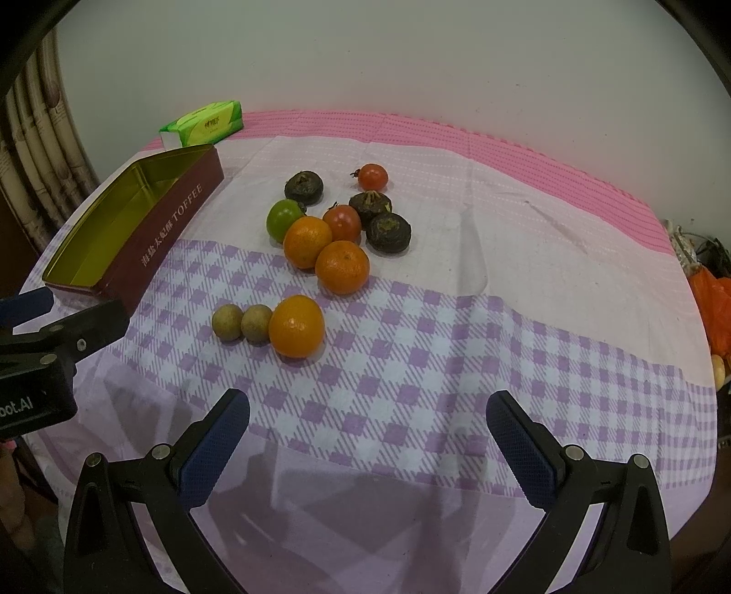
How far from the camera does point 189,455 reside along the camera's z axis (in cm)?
6.0

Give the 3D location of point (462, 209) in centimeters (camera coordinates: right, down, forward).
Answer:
(10.2, -10.7, 27.4)

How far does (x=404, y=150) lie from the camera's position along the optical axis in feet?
1.133

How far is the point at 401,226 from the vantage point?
0.738 ft

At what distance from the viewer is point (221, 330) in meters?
0.174

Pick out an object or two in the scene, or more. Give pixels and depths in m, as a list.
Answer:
- tablecloth (458, 365): 0.182 m

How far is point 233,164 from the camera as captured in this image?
330 mm

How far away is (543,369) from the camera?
183mm

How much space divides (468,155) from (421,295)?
0.283 meters

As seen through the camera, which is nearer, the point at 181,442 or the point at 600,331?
the point at 181,442

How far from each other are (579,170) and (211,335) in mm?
624

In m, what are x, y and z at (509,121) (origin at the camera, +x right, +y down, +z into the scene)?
(0.257, -0.339, 0.376)

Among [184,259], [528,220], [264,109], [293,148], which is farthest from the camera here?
[264,109]

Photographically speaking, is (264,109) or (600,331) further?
(264,109)

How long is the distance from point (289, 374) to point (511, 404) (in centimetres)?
13.5

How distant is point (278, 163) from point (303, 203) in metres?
0.115

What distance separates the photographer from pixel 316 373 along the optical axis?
179mm

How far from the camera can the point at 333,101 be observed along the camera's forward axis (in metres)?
0.433
